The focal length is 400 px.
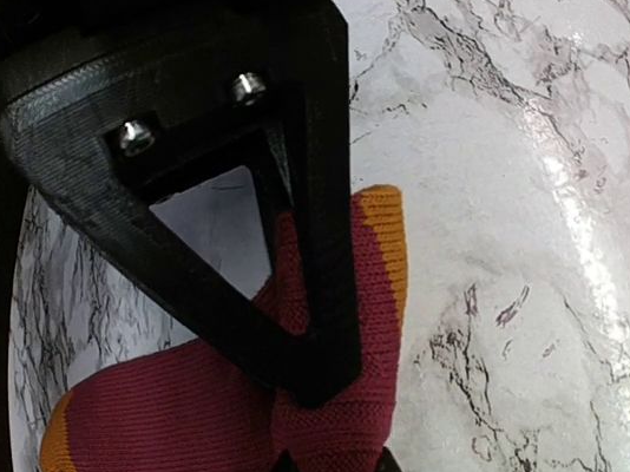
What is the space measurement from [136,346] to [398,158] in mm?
116

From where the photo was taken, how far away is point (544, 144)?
4.05 inches

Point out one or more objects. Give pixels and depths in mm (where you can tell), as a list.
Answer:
- orange band (382,221)
- sock (172,438): 107 mm

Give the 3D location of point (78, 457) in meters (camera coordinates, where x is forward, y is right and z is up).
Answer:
(0.110, -0.086, -0.077)

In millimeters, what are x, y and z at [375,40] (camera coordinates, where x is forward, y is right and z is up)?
(138, 22, 74)

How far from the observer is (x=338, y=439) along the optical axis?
76 millimetres

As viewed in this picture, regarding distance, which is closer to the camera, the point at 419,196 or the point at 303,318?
the point at 303,318

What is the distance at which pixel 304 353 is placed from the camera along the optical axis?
7.7 cm

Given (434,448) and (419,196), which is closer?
(434,448)

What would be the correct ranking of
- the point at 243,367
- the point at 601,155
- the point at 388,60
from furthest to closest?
1. the point at 388,60
2. the point at 601,155
3. the point at 243,367

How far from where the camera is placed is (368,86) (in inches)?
5.21

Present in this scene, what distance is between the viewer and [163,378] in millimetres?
118

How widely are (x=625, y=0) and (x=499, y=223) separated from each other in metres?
0.11

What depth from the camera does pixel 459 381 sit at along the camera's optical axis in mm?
94

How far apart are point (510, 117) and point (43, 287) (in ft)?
0.73

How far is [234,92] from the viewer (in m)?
0.06

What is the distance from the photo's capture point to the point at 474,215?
10.5cm

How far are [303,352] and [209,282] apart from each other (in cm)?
2.4
